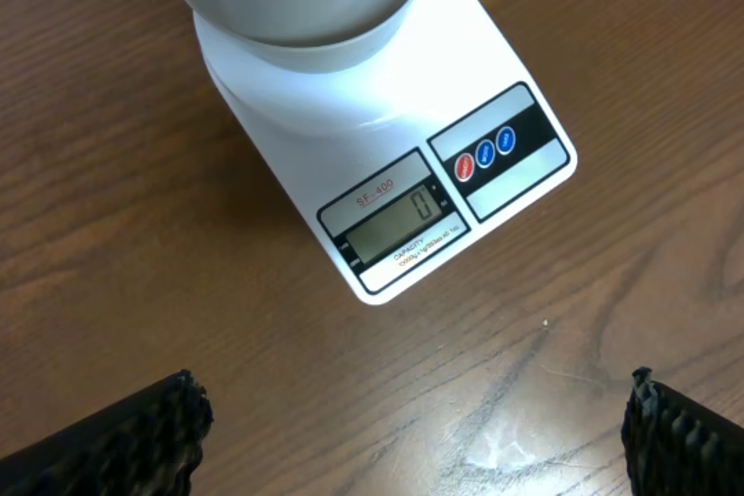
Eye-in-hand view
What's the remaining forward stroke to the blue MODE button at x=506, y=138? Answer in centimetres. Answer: Approx. 18.6 cm.
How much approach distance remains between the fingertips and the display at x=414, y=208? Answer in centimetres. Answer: It's 16.1 cm.
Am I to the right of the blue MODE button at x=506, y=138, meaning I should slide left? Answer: no
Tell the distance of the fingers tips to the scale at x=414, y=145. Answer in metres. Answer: Estimated at 0.177 m.
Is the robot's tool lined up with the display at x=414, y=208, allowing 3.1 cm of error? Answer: yes
